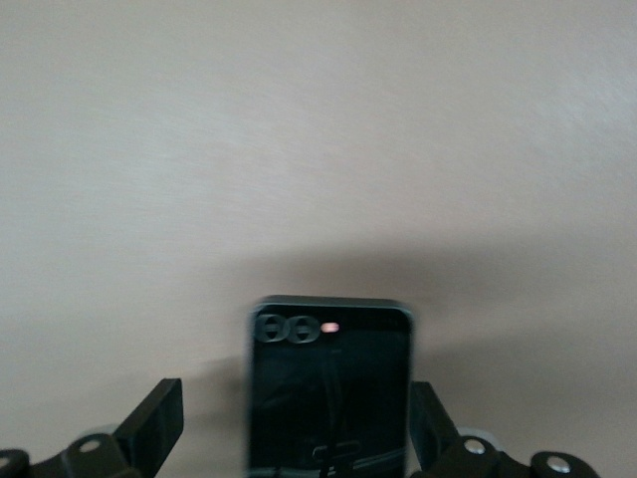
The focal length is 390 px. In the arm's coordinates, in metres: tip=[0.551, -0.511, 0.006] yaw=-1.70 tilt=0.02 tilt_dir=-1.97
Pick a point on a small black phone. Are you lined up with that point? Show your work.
Small black phone: at (331, 388)
Spot straight below the gripper: (297, 389)
Offset right in the image ≈ 0.015 m
Offset up in the image ≈ 0.002 m
Image right, in the arm's axes = (cos(yaw), sin(yaw)) = (cos(-1.70), sin(-1.70)) = (-0.129, -0.992)
Image up, in the arm's axes = (-sin(yaw), cos(yaw)) = (0.992, -0.129)
Move = offset right × image right + offset up × image up = 0.015 × (-0.129, -0.992) + 0.002 × (0.992, -0.129) = (0.000, -0.015) m
New position = tip + move = (0.551, -0.511) + (0.000, -0.015) = (0.551, -0.526) m
Distance to move = √(0.000² + (-0.015)²) = 0.015 m
Lined up (within 0.02 m)? 0.015 < 0.02, so yes
